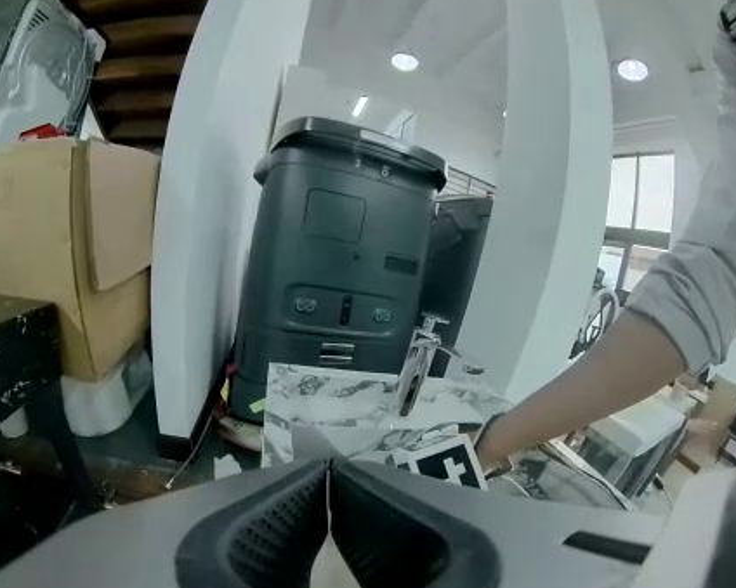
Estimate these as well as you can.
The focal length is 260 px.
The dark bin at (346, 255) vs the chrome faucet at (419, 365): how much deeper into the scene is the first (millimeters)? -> 334 millimeters.
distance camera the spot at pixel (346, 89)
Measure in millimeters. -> 4257 millimeters.
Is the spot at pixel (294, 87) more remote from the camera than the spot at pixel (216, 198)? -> Yep.
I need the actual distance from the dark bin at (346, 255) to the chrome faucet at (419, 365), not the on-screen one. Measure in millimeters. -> 424 millimeters.
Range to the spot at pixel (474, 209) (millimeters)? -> 1033 millimeters.
